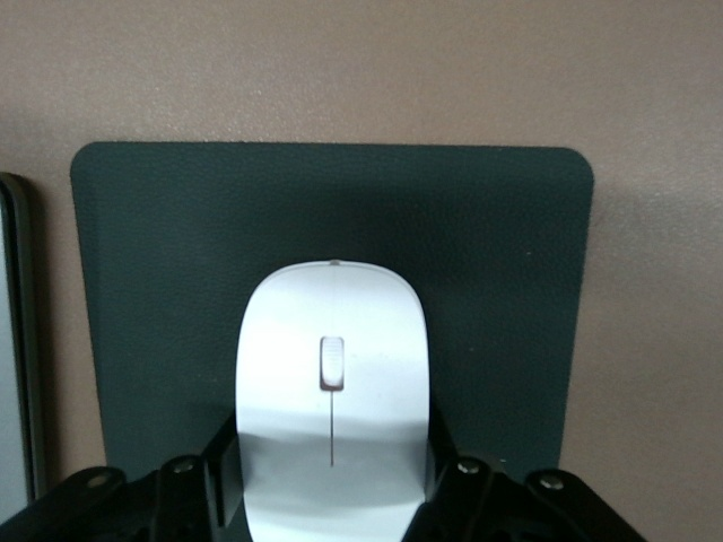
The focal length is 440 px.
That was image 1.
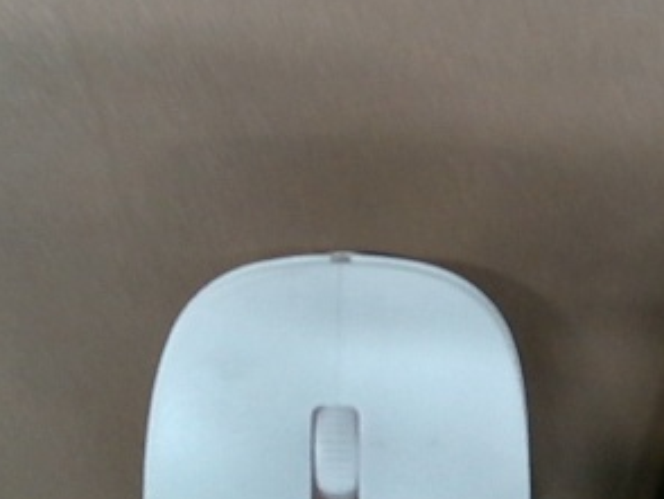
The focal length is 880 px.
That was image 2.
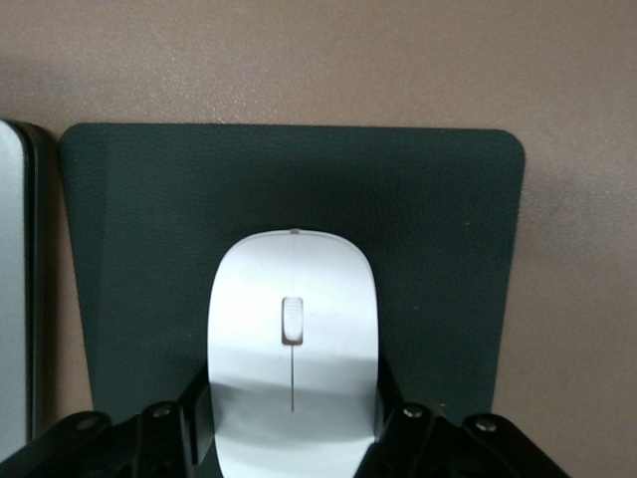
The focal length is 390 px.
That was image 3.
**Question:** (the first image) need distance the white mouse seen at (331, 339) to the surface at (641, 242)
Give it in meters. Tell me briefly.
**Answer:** Looks like 0.102 m.

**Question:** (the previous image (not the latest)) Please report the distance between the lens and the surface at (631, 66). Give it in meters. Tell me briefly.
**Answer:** It's 0.132 m away.

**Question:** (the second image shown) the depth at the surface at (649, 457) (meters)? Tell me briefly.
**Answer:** It's 0.143 m away.

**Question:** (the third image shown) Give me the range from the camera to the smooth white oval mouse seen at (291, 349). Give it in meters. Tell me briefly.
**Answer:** About 0.131 m from the camera.

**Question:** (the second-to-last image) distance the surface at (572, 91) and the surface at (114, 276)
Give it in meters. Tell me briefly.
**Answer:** About 0.078 m.

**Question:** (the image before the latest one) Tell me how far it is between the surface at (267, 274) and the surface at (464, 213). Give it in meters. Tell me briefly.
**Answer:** Approximately 0.033 m.

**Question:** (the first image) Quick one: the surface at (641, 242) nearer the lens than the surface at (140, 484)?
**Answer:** no

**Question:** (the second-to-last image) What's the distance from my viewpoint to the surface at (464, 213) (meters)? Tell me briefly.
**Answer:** Around 0.138 m.

